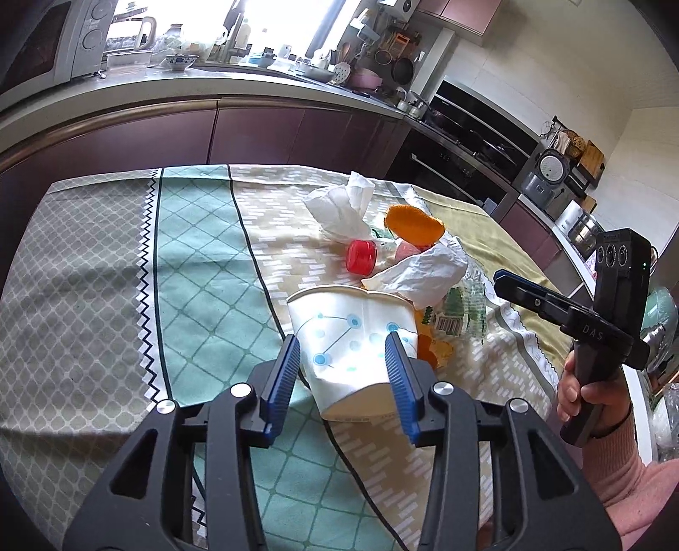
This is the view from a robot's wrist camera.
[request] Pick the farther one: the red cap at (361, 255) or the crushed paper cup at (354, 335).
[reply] the red cap
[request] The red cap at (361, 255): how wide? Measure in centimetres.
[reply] roughly 2.8 cm
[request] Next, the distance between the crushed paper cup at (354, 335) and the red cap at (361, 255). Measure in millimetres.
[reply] roughly 89 mm
